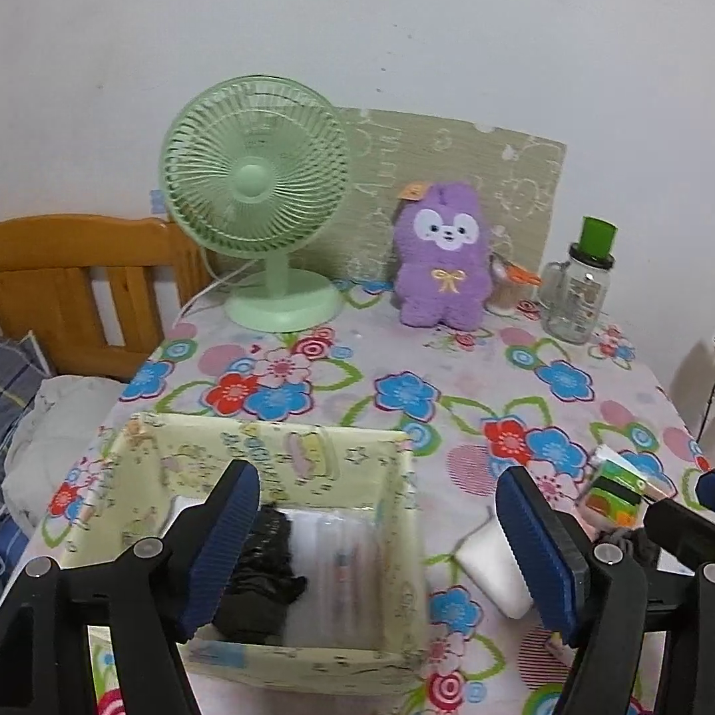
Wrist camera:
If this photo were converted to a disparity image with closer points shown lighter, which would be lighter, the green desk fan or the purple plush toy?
The green desk fan.
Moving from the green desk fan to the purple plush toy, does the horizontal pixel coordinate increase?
Yes.
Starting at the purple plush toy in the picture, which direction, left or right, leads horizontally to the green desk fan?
Left.
